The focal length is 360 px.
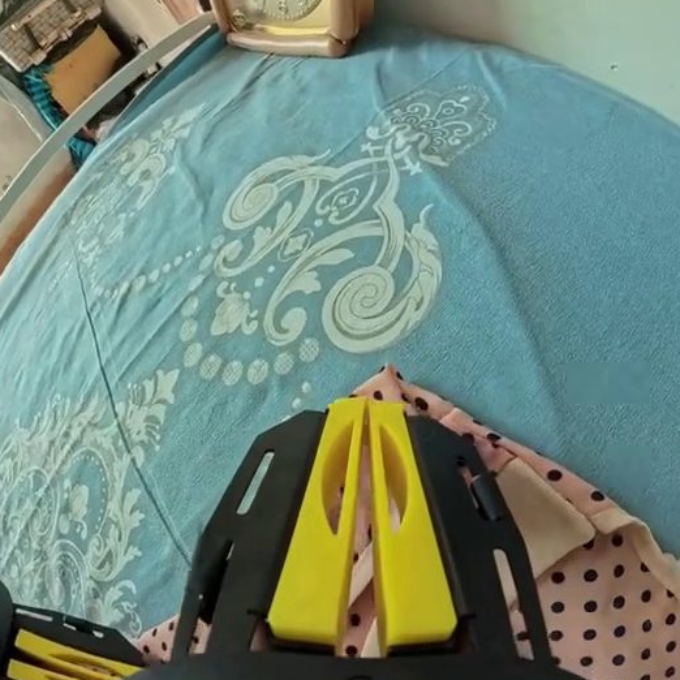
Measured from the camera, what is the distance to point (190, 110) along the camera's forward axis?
620 millimetres

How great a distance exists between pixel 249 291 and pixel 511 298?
23.9 centimetres

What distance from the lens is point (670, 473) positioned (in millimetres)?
169

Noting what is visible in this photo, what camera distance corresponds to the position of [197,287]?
387 millimetres

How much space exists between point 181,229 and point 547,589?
527mm

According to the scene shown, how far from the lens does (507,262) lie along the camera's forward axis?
273 millimetres

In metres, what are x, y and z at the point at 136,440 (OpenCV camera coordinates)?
(-0.211, 0.094, 0.332)

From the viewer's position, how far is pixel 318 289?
326mm

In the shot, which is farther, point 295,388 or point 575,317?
point 295,388

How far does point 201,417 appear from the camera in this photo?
0.31 metres

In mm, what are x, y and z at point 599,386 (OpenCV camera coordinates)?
(179, 25, 211)

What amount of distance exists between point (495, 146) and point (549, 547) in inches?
14.21

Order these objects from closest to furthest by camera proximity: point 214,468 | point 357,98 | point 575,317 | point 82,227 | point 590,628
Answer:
point 590,628, point 575,317, point 214,468, point 357,98, point 82,227

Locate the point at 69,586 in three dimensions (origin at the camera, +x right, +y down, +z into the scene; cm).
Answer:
(-32.4, 26.3, 28.9)

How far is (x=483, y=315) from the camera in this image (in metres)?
0.26

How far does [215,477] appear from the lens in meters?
0.28

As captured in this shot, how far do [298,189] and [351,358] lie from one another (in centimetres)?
21.9

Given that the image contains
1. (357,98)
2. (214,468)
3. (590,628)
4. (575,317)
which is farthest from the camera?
(357,98)

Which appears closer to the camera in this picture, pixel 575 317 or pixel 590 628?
pixel 590 628

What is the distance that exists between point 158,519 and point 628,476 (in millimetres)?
386

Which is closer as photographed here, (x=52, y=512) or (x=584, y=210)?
(x=584, y=210)

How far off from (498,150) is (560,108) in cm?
11.6

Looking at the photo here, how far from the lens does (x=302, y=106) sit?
0.48m
